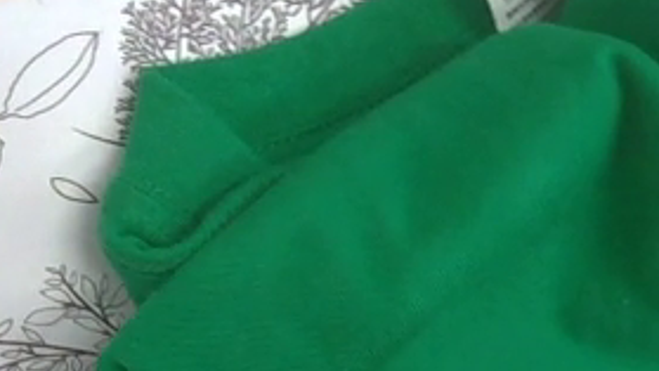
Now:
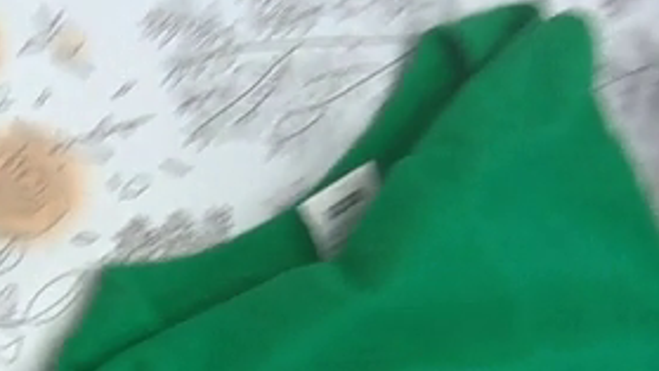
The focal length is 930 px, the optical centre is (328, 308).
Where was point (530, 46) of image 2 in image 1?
out of view
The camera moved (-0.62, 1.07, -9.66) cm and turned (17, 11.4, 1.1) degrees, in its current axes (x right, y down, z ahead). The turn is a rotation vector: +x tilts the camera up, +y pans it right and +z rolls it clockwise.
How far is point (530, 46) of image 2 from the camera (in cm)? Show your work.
Same point in image 1: out of view, so can't triangulate
Depth by eye ≈ 33.6 cm
